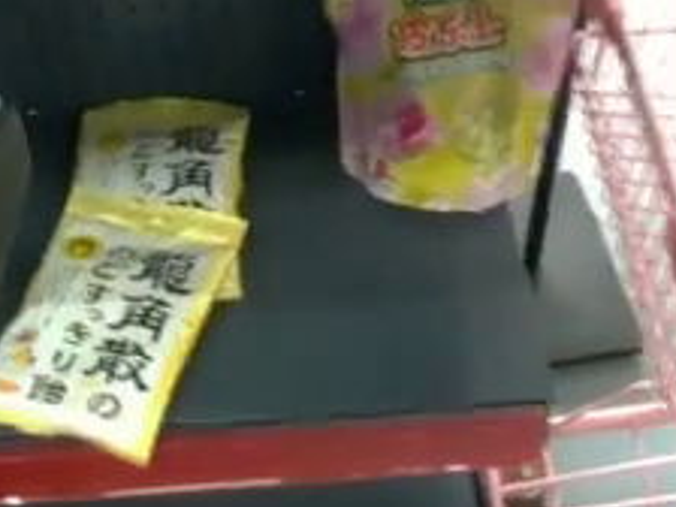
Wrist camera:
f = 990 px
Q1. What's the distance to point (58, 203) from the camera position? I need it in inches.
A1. The depth of point (58, 203) is 29.9 inches.

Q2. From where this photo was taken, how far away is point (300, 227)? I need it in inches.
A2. The image puts point (300, 227) at a depth of 29.5 inches.

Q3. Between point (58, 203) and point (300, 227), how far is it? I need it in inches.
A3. Going straight from point (300, 227) to point (58, 203) covers 7.3 inches.

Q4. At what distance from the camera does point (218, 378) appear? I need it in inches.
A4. The distance from the camera to point (218, 378) is 26.7 inches.

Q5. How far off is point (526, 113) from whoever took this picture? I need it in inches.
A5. The distance from the camera to point (526, 113) is 28.1 inches.

